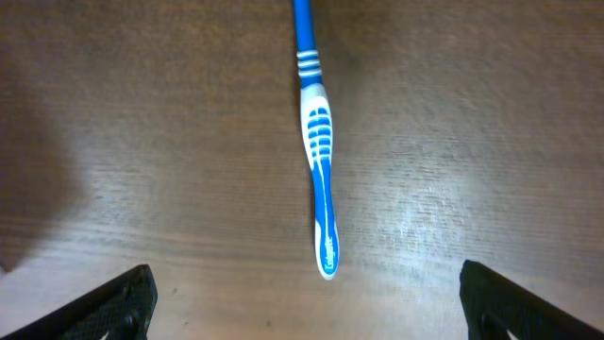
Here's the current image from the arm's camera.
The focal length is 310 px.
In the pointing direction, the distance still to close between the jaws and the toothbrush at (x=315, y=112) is 0.053 metres.
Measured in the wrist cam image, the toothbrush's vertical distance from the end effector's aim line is 0.039 metres up.
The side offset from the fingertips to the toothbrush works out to 0.007 metres right.
